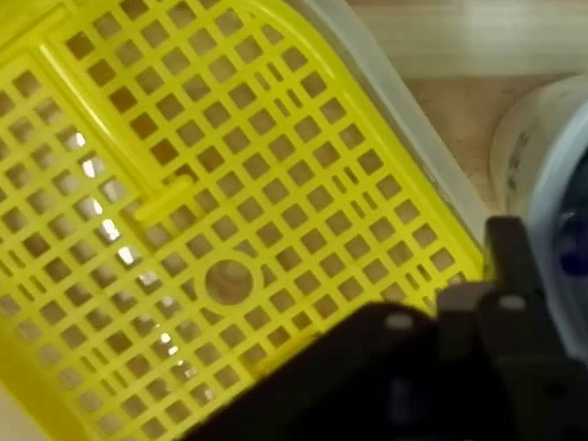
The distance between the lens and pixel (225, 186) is 27.9 centimeters.
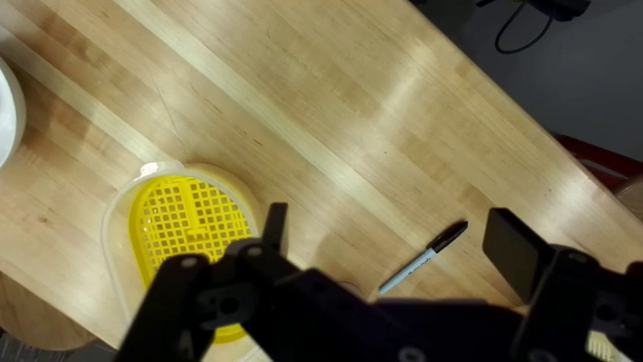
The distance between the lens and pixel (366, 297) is 48.2 centimeters.
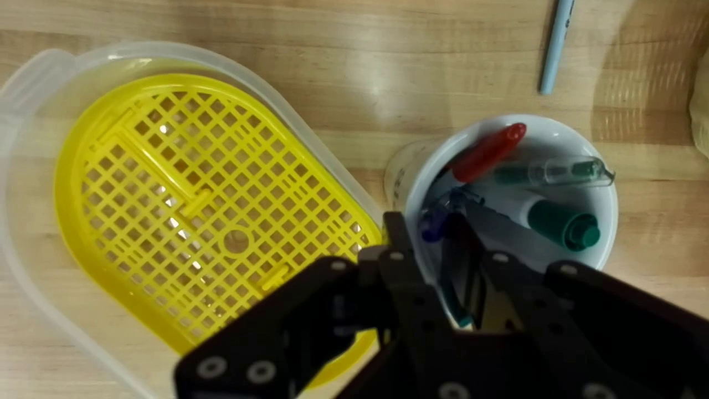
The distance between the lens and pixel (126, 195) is 26.7 centimeters.
